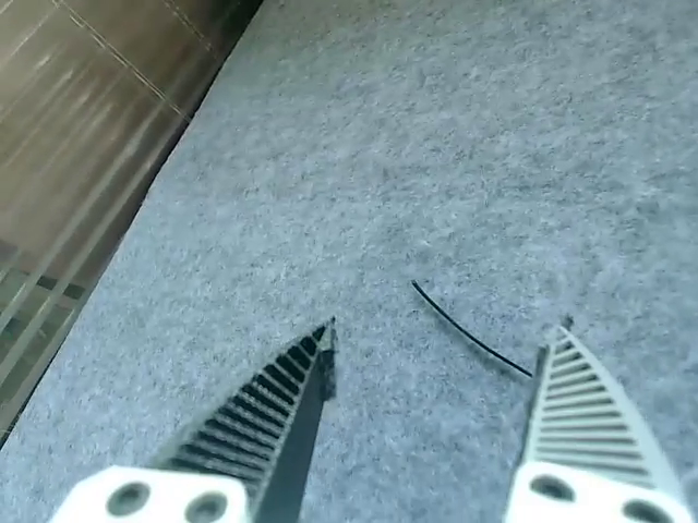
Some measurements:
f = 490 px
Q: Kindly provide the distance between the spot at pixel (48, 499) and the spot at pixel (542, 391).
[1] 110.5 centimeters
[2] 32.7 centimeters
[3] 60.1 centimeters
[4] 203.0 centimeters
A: 2
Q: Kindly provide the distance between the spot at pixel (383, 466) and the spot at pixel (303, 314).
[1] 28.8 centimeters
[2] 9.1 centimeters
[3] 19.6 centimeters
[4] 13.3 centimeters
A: 2
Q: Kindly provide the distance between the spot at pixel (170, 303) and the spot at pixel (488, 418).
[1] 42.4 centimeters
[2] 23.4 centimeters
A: 2
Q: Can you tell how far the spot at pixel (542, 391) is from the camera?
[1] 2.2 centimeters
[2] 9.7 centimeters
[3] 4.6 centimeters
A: 2
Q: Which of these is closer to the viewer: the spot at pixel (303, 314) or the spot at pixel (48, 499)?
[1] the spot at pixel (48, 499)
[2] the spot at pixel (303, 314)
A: 2
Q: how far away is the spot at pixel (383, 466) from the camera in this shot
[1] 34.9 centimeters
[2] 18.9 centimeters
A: 2
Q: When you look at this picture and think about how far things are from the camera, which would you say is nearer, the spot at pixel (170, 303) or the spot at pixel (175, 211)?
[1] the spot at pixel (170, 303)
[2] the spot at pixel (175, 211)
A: 1
